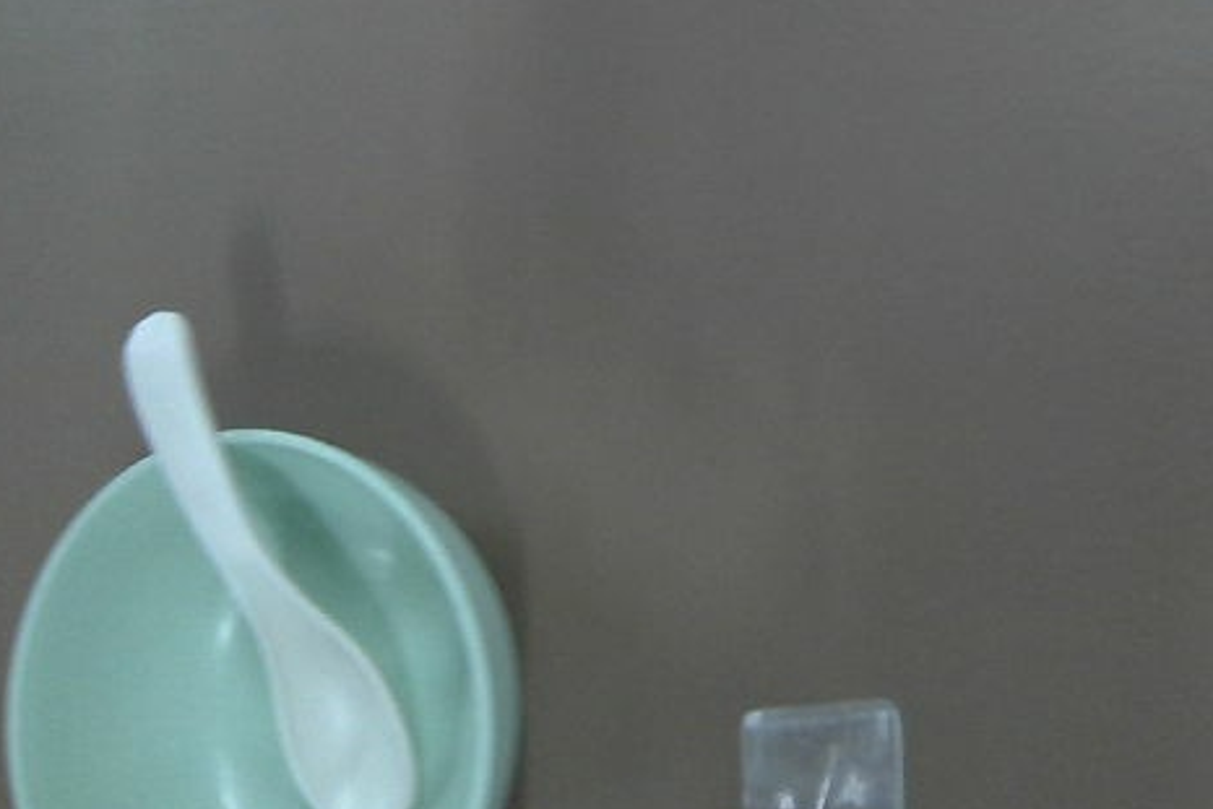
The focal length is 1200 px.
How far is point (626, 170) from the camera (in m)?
0.337
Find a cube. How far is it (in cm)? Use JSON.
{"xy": [821, 779], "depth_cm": 14.3}
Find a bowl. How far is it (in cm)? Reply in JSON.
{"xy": [121, 677], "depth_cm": 31.6}
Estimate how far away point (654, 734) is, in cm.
30.9
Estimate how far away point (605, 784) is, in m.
0.310
